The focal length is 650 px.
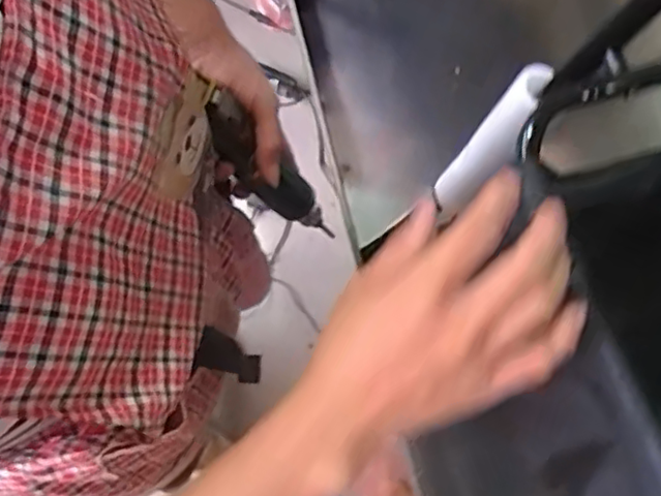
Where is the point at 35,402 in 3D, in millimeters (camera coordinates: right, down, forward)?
(-121, 64, 261)

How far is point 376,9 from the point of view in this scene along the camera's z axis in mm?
838

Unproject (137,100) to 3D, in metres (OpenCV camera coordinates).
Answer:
(-0.088, -0.067, 0.292)

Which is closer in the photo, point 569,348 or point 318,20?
point 569,348

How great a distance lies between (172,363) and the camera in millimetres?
344

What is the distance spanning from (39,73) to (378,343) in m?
0.19

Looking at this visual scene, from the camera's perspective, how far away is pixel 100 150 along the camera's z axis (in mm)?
275

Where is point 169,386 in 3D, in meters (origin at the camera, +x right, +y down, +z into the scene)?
(-0.085, 0.073, 0.337)

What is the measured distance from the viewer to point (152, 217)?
334 mm

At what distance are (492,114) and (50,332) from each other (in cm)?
36.8

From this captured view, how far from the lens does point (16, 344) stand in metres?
0.25

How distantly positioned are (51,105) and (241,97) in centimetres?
23.4

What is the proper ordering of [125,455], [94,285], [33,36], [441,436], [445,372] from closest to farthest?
1. [33,36]
2. [94,285]
3. [445,372]
4. [125,455]
5. [441,436]

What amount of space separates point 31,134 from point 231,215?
0.956 feet

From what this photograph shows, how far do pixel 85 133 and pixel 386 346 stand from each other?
16.8 cm

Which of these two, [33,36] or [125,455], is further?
[125,455]

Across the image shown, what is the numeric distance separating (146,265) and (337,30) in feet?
1.90

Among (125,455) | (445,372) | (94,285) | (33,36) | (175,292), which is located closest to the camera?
(33,36)

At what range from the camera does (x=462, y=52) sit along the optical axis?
2.676 feet

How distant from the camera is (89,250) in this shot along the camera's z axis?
280 mm

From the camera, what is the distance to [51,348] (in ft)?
0.86

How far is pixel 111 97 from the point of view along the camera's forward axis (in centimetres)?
28.2
